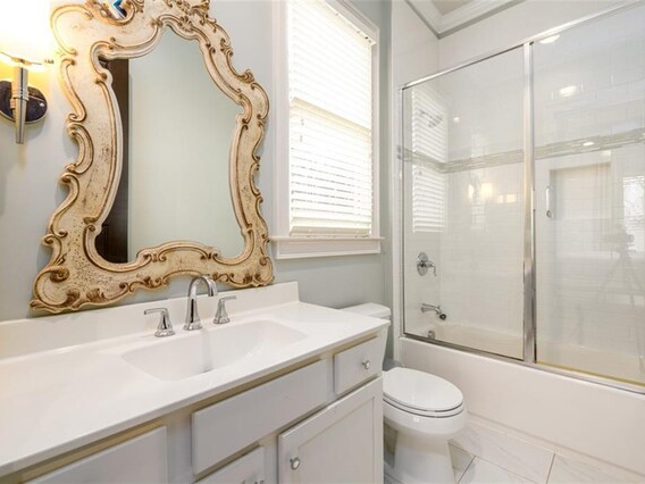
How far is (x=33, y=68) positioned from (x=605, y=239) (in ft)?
9.42

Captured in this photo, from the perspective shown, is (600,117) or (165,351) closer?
(165,351)

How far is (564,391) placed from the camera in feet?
5.14

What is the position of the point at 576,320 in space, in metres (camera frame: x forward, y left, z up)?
(2.06, -1.73, -0.54)

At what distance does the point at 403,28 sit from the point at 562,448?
9.06ft

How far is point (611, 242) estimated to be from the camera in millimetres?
1936

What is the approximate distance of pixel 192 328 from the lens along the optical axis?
3.37 ft

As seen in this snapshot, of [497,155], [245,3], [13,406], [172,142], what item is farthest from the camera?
[497,155]

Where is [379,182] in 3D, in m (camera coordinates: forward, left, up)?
(2.02, -0.38, 0.39)

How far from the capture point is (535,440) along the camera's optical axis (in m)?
1.66

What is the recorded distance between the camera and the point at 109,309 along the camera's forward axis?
36.7 inches

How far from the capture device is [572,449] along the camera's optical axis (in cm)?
155

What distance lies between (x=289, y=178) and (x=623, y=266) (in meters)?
2.13

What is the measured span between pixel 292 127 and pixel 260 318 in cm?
91

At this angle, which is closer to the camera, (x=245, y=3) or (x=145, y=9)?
(x=145, y=9)

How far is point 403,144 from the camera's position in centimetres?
222

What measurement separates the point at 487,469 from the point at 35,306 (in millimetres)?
1948

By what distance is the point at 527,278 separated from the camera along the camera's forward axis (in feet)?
6.25

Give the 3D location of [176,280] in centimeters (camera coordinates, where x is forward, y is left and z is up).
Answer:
(110, 52, -14)

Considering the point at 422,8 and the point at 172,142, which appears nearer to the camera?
the point at 172,142

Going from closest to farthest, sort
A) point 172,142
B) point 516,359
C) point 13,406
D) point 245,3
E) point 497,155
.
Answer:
point 13,406 < point 172,142 < point 245,3 < point 516,359 < point 497,155

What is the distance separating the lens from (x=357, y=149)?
72.0 inches

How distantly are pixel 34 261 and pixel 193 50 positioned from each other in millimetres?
890
